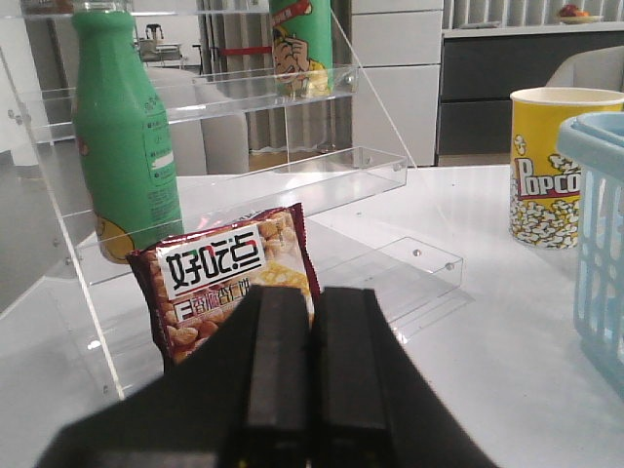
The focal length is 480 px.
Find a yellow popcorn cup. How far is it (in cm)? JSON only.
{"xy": [557, 166], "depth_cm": 53.5}
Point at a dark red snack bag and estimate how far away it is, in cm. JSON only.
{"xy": [225, 279], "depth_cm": 35.4}
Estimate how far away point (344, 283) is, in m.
0.53
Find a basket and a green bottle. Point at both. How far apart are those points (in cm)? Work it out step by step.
Basket: pixel (600, 244), depth: about 35.8 cm
Green bottle: pixel (122, 127), depth: about 33.3 cm
Difference across the image: about 35.5 cm
Depth difference = 35.8 - 33.3 = 2.5 cm
Straight-line distance = sqrt(difference across the image^2 + depth difference^2) = sqrt(35.5^2 + 2.5^2) = 35.6 cm
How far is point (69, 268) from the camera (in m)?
0.35
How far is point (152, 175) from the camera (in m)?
0.35
